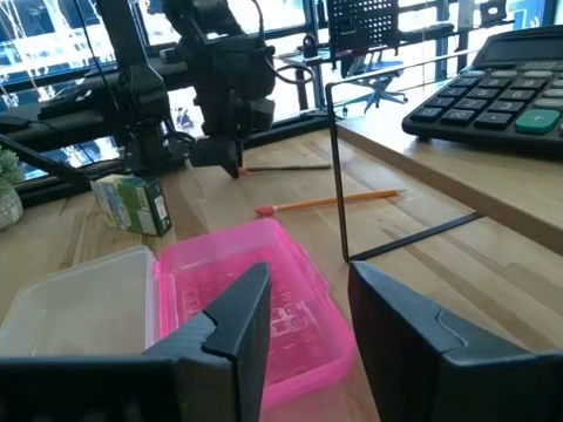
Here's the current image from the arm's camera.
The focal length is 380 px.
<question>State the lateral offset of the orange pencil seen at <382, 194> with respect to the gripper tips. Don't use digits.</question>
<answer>right one hundred twenty-four millimetres</answer>
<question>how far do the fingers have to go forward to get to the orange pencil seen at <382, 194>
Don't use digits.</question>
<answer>three hundred eighty-one millimetres</answer>
